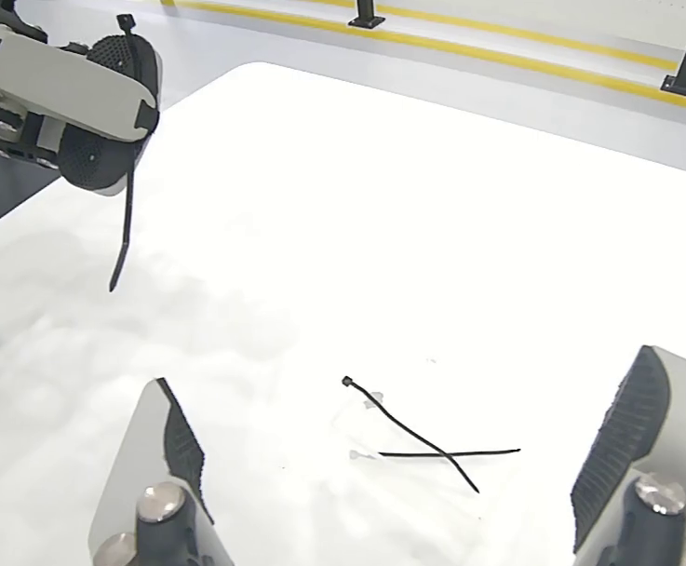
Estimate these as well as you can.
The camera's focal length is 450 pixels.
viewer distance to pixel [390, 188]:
42.4cm
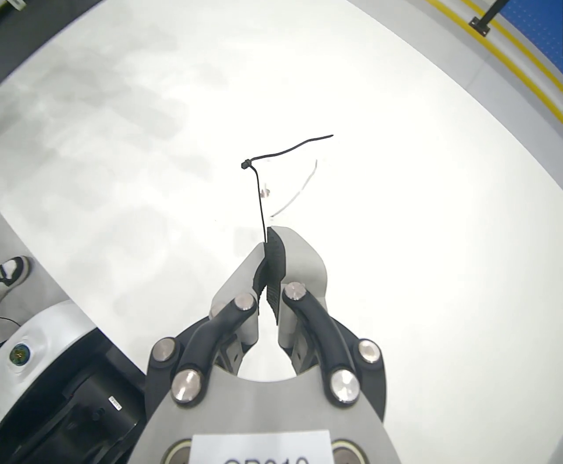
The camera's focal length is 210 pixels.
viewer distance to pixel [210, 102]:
28.7cm
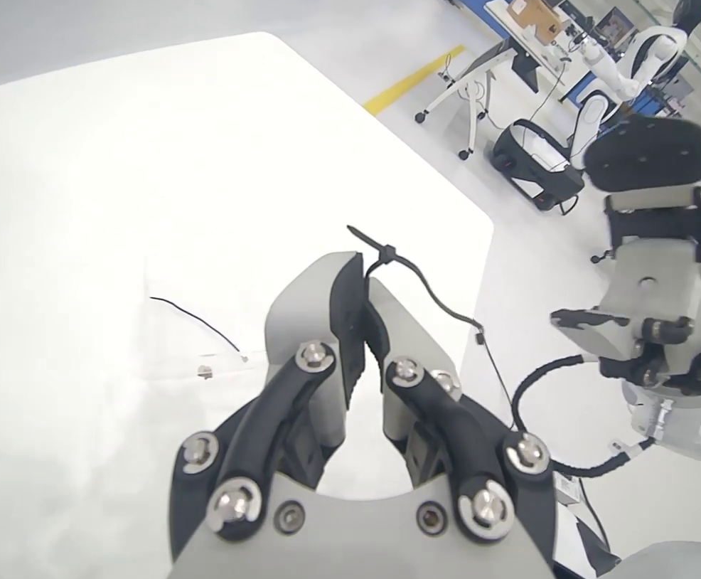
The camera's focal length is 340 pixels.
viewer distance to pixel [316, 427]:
9.1cm
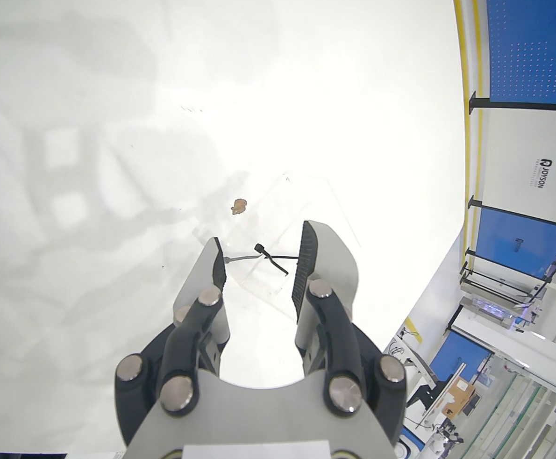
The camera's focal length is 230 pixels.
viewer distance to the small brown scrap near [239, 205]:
17.3cm
